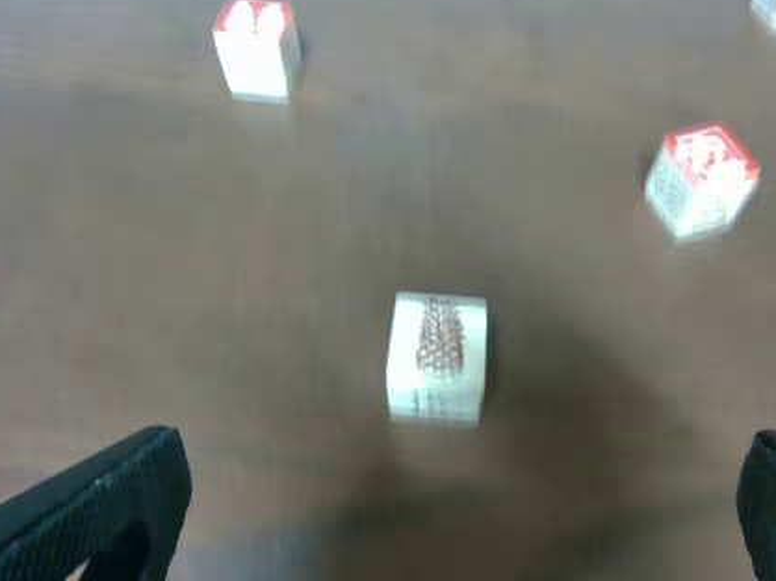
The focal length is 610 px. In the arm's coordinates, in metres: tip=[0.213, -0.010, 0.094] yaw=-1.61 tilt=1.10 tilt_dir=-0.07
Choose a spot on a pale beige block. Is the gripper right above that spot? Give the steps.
Pale beige block: at (439, 355)
Going straight down, the gripper lands at: (434, 573)
Offset right in the image: about -0.001 m
Offset up in the image: about 0.057 m
Image right, in the arm's axes = (cos(yaw), sin(yaw)) = (cos(-1.61), sin(-1.61)) = (-0.039, -0.999)
Image up, in the arm's axes = (-sin(yaw), cos(yaw)) = (0.999, -0.039)
Move = offset right * image right + offset up * image up = -0.001 * (-0.039, -0.999) + 0.057 * (0.999, -0.039) = (0.057, -0.001) m
Target = tip + move = (0.213, -0.010) + (0.057, -0.001) = (0.270, -0.011) m
Length of the move = sqrt(0.057^2 + (-0.001)^2) = 0.057 m
Lined up (within 0.02 m)? 0.057 >= 0.02, so no
